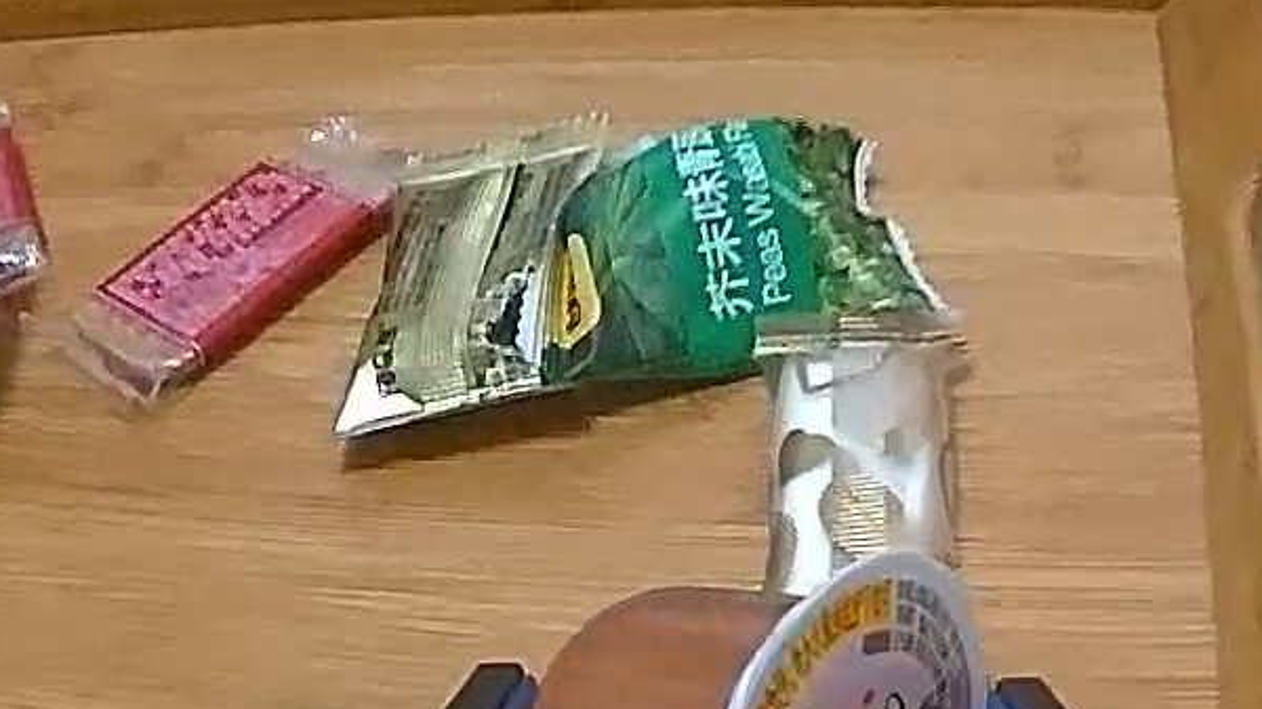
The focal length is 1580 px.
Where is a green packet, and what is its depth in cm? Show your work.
Pixel: (543, 264)
Edge pixels: (379, 292), (879, 211)
Size in pixels = sqrt((879 - 379)**2 + (292 - 211)**2) = 507 px
Physical size ~ 8.6 cm
Distance = focal length * physical size / size in pixels = 1580 * 8.6 / 507 = 26.8 cm
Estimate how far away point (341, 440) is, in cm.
25.5
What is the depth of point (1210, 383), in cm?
24.4
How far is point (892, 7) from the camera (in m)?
0.343
